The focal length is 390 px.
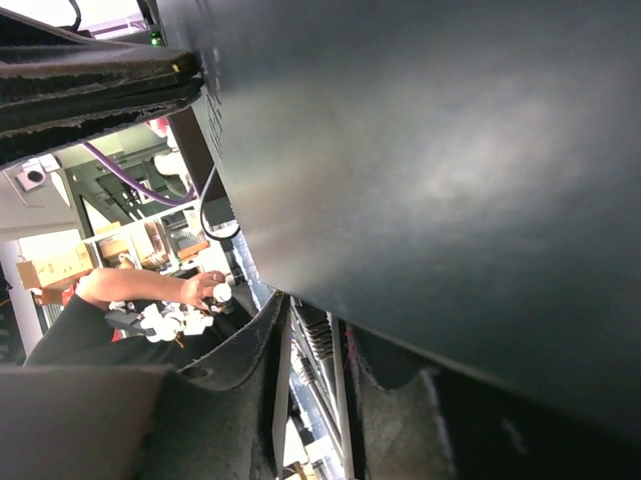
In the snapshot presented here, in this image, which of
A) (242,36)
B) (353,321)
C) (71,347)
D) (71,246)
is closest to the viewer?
(242,36)

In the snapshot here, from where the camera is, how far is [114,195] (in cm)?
492.5

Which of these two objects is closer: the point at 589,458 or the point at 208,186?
the point at 589,458

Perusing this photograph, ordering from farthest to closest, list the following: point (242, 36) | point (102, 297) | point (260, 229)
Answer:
point (102, 297) > point (260, 229) > point (242, 36)

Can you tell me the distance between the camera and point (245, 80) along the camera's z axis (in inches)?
2.70

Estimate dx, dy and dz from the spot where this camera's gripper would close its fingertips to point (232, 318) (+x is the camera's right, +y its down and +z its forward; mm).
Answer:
(-225, 185, 888)

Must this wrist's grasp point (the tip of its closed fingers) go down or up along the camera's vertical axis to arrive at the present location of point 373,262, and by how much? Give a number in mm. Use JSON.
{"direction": "up", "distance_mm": 18}

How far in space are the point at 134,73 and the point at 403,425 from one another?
0.277ft

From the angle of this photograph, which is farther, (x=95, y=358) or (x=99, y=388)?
(x=95, y=358)

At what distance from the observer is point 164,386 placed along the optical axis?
35mm

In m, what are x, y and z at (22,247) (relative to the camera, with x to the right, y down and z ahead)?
(-2.448, 0.053, 3.204)

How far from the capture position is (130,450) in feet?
0.10

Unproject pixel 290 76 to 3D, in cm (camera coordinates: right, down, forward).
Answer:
(-0.4, -2.2, 5.2)

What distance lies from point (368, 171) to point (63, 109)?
6.8cm

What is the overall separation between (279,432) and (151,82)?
86 mm

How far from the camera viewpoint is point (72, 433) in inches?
1.21

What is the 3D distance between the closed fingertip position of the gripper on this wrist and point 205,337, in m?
0.93

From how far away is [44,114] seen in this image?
3.03 inches

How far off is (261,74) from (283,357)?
0.07 meters

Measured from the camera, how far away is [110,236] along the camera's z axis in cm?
321.4

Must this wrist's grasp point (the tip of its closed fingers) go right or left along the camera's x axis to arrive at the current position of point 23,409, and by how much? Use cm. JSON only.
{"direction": "left", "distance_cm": 2.2}

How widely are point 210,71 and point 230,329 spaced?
99.7 cm

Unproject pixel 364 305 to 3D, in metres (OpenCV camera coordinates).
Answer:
(0.008, 0.011, 0.070)

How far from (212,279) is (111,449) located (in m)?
1.00

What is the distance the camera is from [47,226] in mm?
853

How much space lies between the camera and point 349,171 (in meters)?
0.05

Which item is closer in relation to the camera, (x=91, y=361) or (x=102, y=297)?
(x=91, y=361)
